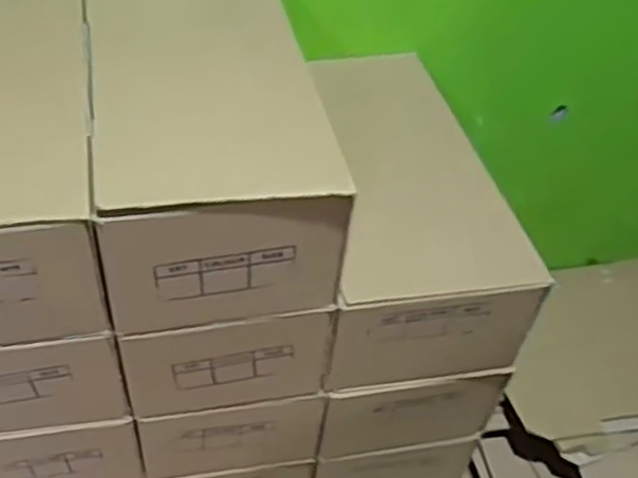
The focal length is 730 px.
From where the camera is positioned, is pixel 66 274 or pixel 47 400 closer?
pixel 66 274

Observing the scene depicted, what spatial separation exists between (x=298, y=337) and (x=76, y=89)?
211mm

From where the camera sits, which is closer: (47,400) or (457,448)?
(47,400)

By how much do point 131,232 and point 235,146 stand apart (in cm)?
7.8

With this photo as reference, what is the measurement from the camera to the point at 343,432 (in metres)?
0.575

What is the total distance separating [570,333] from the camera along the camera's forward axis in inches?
35.55

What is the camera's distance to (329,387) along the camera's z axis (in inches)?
20.84

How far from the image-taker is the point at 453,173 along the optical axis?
55.9 centimetres

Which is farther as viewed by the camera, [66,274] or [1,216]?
[66,274]

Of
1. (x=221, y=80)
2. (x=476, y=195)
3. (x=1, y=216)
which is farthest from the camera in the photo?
(x=476, y=195)

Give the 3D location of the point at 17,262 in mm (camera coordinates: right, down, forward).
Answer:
(-163, 12, 373)

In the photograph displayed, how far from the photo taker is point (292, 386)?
1.708ft

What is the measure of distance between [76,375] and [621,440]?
0.540 meters

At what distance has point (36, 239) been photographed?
0.367 metres

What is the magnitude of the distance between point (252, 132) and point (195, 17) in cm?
13.6

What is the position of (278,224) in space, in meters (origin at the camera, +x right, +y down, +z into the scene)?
(-0.024, -0.008, 0.401)

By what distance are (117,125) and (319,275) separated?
14.8 centimetres

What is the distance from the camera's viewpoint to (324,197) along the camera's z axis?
0.391m

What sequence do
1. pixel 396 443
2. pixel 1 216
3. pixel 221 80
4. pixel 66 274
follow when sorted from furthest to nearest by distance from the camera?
pixel 396 443, pixel 221 80, pixel 66 274, pixel 1 216

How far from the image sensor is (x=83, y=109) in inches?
16.70

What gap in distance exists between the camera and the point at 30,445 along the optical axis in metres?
0.500

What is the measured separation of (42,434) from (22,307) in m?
0.139

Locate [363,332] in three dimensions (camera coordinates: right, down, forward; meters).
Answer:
(0.027, 0.062, 0.493)
